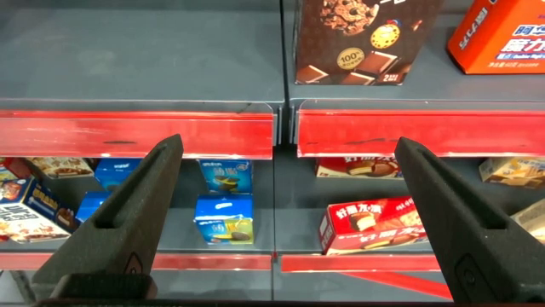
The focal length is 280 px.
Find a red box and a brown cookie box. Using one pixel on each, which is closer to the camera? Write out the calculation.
Red box: at (364, 225), depth ≈ 48.1 cm
Brown cookie box: at (328, 42), depth ≈ 19.6 cm
Comparison: 19.6 < 48.1
Closer: brown cookie box
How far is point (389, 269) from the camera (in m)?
0.576
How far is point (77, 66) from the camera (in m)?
0.248
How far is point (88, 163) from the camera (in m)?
0.629
